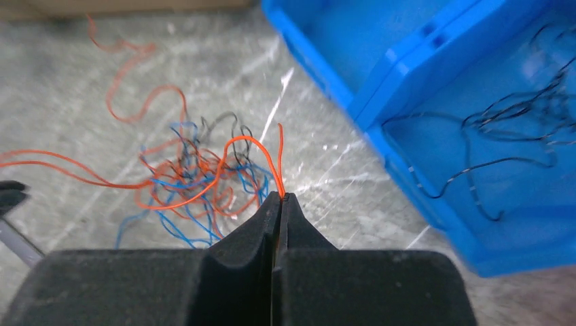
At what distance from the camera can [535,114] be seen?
0.882 feet

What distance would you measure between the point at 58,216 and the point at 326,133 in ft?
1.15

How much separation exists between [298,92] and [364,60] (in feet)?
0.26

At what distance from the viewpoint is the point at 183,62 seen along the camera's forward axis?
368 millimetres

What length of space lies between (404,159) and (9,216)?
1.604 feet

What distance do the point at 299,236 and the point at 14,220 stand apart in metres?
0.47

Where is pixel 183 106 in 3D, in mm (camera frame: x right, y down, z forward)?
(-134, -67, 356)

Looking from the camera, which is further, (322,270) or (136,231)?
(136,231)

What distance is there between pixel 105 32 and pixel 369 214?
16.64 inches

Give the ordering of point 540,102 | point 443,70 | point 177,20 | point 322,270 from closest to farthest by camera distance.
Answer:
1. point 322,270
2. point 443,70
3. point 540,102
4. point 177,20

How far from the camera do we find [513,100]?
0.28 m

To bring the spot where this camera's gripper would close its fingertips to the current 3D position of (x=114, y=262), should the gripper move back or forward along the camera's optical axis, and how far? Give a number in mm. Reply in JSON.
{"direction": "back", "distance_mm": 117}

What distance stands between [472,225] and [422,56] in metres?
0.16

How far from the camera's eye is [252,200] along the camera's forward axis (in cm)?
31.6

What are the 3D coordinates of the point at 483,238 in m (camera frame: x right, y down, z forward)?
(0.167, 0.068, 0.257)

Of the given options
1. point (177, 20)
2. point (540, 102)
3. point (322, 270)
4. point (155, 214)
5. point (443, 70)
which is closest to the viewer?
point (322, 270)

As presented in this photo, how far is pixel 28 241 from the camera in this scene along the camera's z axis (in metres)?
0.37

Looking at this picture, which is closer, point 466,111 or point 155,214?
point 466,111

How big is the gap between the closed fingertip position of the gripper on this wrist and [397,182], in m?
0.15

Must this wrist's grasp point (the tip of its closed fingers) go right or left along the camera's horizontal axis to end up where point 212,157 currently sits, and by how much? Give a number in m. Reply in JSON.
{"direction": "left", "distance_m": 0.086}

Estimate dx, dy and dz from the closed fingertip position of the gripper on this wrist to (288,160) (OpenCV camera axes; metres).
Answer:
(0.000, -0.020, 0.167)

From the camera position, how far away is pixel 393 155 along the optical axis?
0.780ft

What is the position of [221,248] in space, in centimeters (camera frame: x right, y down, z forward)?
(-1.9, 2.3, 7.8)

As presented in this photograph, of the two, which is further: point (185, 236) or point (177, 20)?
point (177, 20)

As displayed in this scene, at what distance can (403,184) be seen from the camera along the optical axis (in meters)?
0.25

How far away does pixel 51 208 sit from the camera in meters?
0.37

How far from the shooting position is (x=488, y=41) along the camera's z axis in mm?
254
